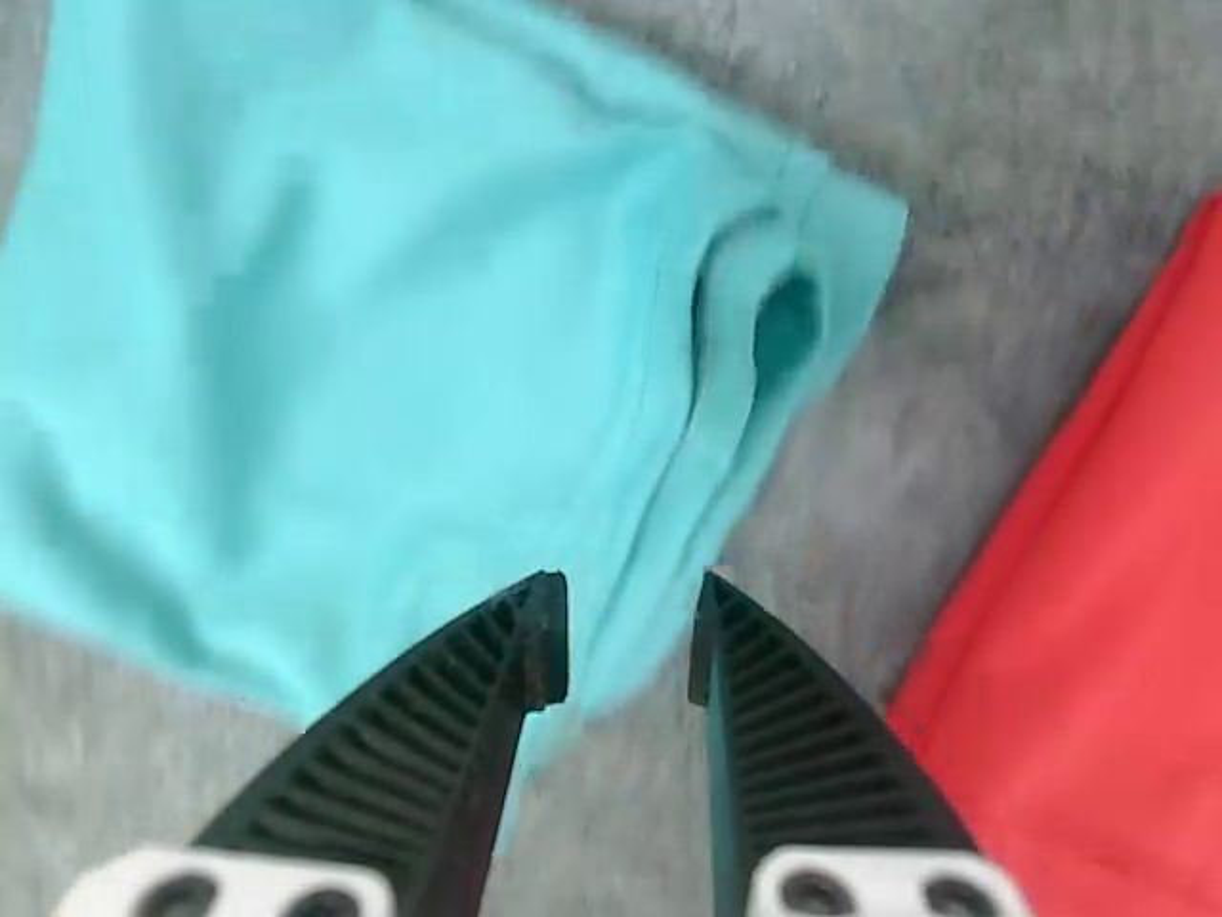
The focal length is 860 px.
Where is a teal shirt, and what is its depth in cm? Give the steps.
Pixel: (346, 325)
Endpoints: (13, 208), (751, 497)
Apparent span = √((751 - 13)² + (497 - 208)²) = 793 px
Real span ≈ 17.9 cm
Depth = focal length · real span / apparent span = 860 · 17.9 / 793 = 19.4 cm
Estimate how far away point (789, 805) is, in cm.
8.7
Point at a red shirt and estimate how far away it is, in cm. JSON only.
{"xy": [1098, 652], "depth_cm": 19.4}
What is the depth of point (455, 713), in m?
0.099
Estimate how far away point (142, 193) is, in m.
0.190
